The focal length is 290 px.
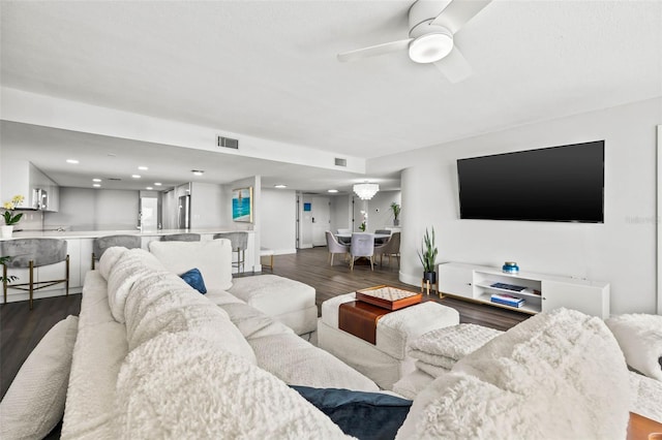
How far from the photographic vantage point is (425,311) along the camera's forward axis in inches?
82.9

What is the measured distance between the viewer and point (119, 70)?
231cm

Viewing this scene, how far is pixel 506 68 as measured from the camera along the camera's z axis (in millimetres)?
2312

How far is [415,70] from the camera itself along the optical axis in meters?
2.33

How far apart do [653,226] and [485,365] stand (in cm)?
373

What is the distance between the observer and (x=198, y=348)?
1.88 feet

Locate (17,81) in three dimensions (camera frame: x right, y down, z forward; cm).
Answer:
(-268, -119, 248)

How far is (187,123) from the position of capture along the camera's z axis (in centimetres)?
359

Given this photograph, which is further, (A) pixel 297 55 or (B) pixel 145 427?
(A) pixel 297 55

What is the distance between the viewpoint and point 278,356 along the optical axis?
4.38 ft

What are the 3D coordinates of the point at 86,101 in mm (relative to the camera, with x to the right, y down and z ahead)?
(-2460, -1191, 2920)

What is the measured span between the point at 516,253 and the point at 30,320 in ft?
18.5

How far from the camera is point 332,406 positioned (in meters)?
0.73

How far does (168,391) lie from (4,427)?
0.67 meters

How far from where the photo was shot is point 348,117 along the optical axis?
339 centimetres

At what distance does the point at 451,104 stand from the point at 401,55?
118 centimetres

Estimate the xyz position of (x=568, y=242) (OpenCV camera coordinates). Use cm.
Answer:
(276, 26, 337)

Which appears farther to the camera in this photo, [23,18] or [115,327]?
[23,18]

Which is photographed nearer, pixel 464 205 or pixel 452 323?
pixel 452 323

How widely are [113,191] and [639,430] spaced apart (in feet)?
39.5

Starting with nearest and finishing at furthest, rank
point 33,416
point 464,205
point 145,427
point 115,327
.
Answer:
point 145,427
point 33,416
point 115,327
point 464,205

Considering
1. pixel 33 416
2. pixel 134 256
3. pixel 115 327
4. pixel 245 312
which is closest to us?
pixel 33 416

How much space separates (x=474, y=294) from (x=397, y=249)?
288 cm
